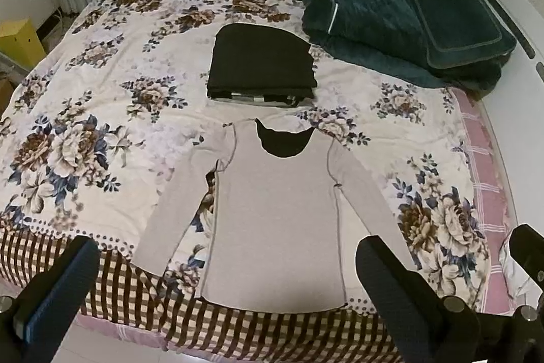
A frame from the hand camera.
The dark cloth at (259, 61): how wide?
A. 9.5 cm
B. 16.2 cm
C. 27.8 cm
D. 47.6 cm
C
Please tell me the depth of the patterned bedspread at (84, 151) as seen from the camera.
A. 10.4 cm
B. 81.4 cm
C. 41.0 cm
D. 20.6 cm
B
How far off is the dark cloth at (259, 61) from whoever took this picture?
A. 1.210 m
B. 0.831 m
B
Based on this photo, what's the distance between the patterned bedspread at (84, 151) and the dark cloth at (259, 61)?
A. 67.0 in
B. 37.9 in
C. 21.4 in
C
